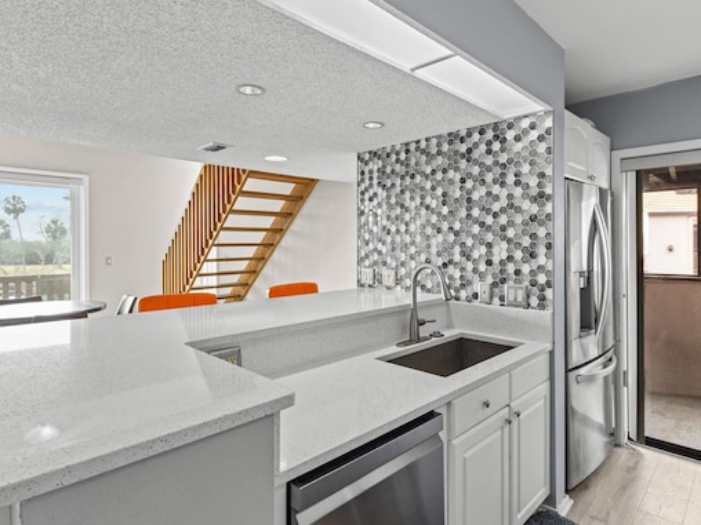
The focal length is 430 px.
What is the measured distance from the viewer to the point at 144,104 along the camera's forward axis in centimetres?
198

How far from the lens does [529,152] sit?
214 centimetres

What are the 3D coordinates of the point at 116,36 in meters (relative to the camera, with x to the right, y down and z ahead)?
(-0.71, -0.69, 1.35)

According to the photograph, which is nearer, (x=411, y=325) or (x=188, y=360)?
(x=188, y=360)

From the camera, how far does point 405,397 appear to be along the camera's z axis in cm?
141

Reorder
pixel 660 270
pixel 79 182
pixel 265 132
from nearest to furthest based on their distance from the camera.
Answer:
pixel 265 132, pixel 660 270, pixel 79 182

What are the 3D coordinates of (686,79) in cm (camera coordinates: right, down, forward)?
(216, -118, 260)

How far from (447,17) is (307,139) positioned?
1.31 m

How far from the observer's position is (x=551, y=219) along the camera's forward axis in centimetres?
207

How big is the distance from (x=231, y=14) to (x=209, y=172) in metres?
3.87

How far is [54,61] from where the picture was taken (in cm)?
153

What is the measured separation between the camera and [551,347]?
208 centimetres

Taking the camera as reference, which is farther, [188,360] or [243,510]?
[188,360]

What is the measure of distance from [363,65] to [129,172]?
5318 millimetres

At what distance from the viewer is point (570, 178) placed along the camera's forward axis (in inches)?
90.2

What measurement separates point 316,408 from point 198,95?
1.39 m

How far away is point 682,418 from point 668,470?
0.50 metres

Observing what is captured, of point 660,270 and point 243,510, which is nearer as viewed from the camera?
point 243,510

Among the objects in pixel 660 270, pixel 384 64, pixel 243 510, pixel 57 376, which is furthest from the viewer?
pixel 660 270

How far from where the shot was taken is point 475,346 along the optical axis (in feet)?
7.53

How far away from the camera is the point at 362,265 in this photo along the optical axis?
311 centimetres

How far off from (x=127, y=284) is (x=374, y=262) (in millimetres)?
4276

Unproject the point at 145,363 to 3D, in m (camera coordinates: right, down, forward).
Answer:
(-0.55, 0.27, 1.20)
